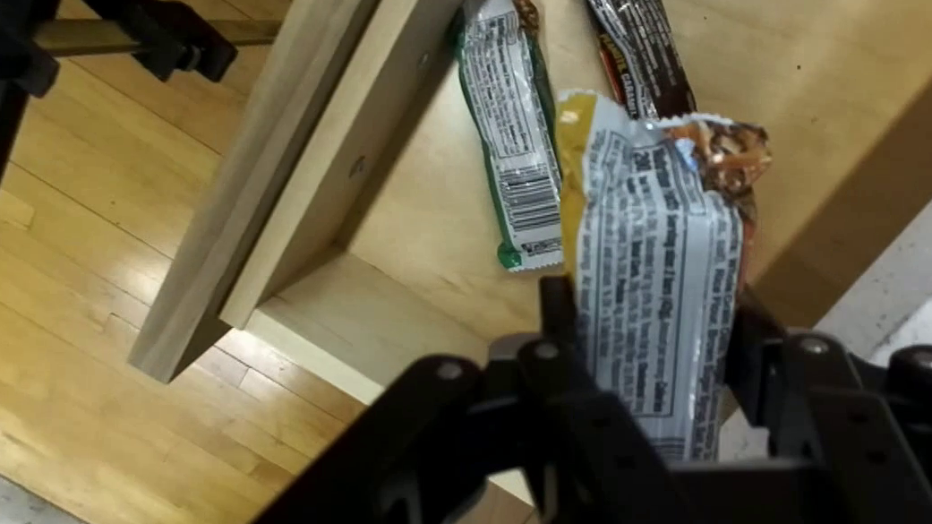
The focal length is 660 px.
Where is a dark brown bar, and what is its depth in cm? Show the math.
Location: (638, 31)
Edges: (598, 45), (669, 23)
Span in the image = sqrt((669 - 598)^2 + (45 - 23)^2) = 74 px
Physical span ≈ 3.4 cm
Depth = focal length * physical span / span in the image = 660 * 3.4 / 74 = 30.3 cm
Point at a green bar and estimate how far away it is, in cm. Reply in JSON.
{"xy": [512, 128], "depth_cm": 31.3}
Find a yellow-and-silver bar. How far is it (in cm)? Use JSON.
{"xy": [661, 236], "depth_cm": 14.3}
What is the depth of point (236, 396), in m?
1.257
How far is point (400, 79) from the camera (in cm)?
28.3
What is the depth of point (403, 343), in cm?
34.3
